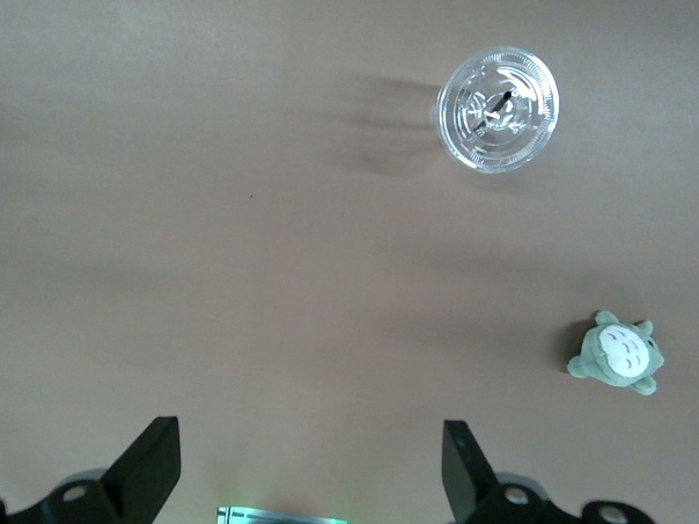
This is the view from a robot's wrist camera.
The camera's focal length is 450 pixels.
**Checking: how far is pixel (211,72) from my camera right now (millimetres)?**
480 millimetres

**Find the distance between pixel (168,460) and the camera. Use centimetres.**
14.1 centimetres

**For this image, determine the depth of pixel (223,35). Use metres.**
0.470 metres

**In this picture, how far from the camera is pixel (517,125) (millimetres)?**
366 millimetres

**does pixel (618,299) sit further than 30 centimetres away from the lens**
yes

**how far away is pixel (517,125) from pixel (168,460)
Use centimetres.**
34.5 centimetres

